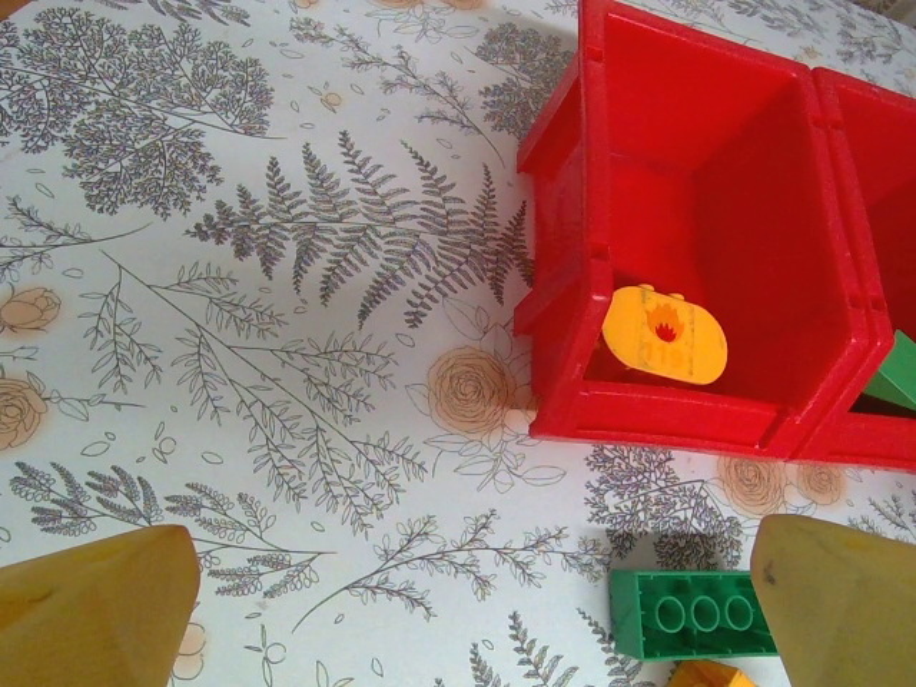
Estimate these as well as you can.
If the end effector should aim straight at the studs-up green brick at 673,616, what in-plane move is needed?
8.1 cm to the right, 11.9 cm down
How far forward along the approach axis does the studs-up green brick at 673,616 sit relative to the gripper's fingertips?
About 8.0 cm
